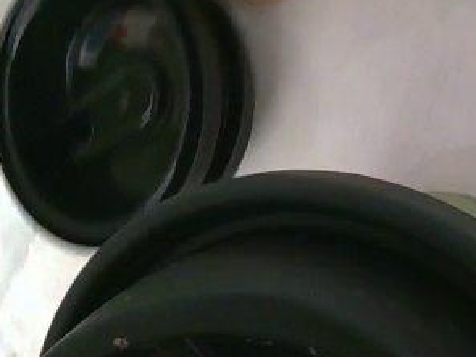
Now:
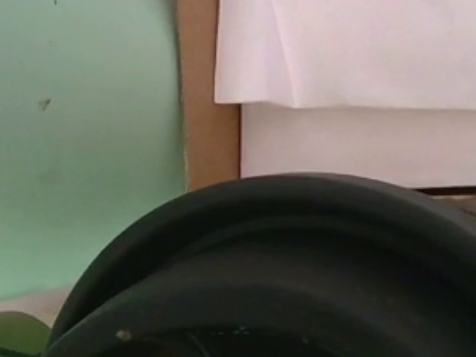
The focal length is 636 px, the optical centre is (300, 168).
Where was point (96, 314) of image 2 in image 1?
on the gripper
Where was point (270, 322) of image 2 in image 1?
on the gripper
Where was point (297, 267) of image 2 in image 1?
on the gripper
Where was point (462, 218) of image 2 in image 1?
on the gripper
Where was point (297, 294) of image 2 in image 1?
on the gripper
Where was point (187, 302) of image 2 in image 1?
on the gripper
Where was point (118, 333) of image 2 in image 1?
on the gripper
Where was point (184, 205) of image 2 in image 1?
on the gripper
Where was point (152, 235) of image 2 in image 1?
on the gripper
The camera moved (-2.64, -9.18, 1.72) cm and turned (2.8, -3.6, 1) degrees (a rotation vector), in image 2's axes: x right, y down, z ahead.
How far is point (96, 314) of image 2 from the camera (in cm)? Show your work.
Same point in image 1: it moves with the camera, so can't triangulate
Depth by eye: about 7.3 cm
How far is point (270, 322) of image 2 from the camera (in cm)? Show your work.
Same point in image 1: it moves with the camera, so can't triangulate
Depth by eye: about 6.7 cm
